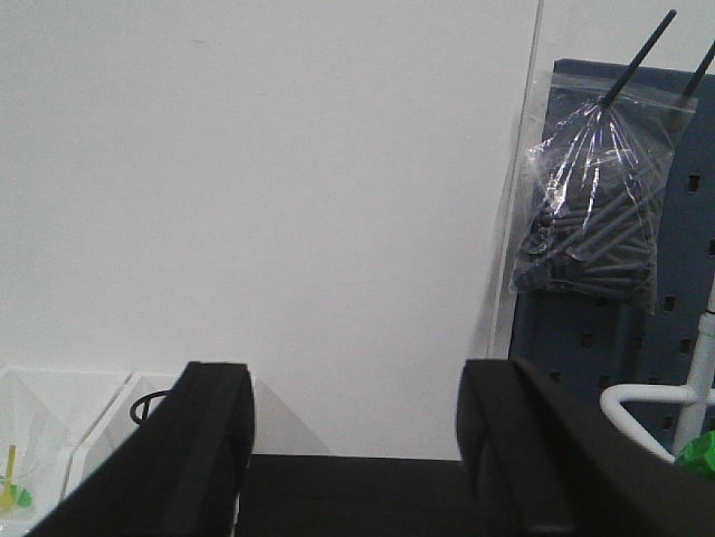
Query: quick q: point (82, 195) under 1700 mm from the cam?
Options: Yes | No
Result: Yes
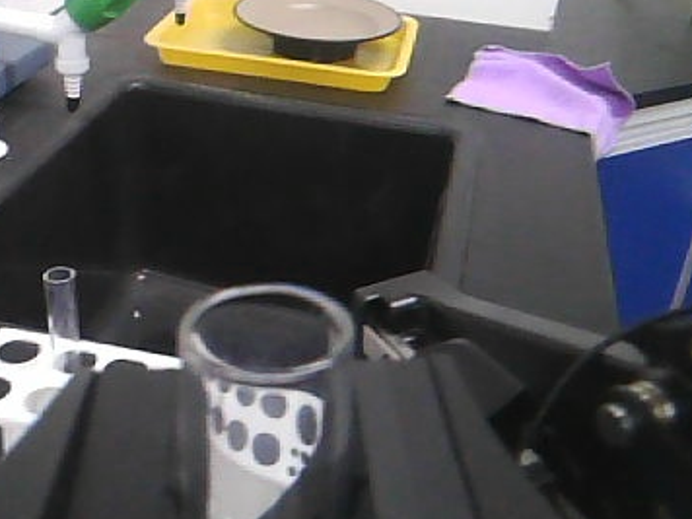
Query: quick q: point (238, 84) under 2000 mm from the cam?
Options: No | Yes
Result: Yes
